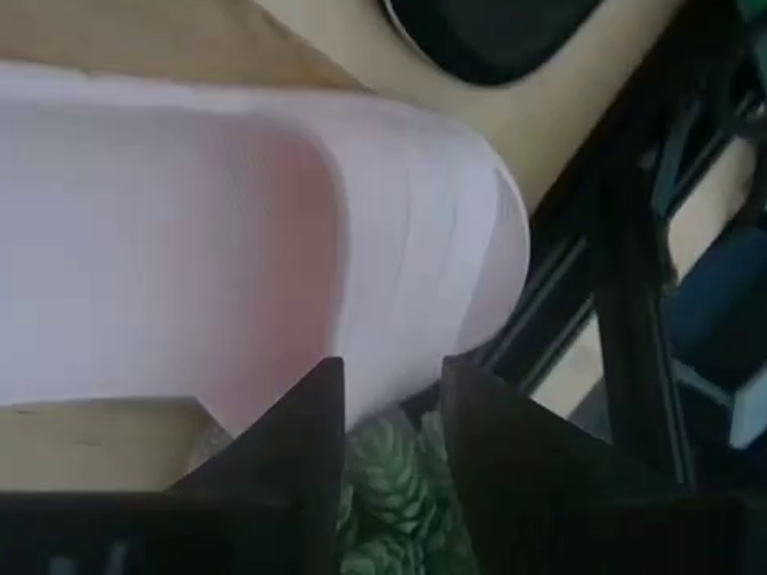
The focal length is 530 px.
The pink slide located at x=114, y=237 is positioned to the gripper's left.
The remaining forward travel before the fingers are even with the pink slide located at x=114, y=237 is 4.5 cm.
The gripper-frame vertical offset from the gripper line to the pink slide located at x=114, y=237 comes out to 1.6 cm up.
